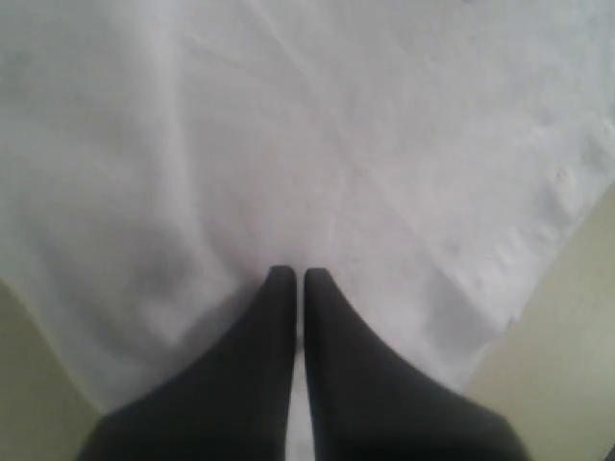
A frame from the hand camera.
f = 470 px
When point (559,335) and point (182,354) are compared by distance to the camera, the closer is point (182,354).
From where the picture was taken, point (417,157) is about 149 mm away.
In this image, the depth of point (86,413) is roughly 119 mm.
